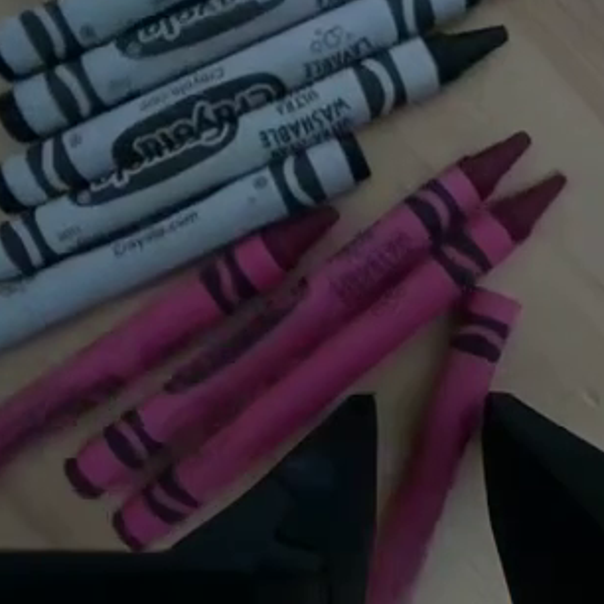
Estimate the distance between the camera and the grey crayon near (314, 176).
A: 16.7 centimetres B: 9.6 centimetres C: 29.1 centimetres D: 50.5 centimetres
B: 9.6 centimetres
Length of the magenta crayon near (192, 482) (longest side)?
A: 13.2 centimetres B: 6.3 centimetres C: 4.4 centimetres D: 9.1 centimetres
D: 9.1 centimetres
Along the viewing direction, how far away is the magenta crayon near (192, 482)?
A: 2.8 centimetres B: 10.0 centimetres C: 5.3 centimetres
B: 10.0 centimetres
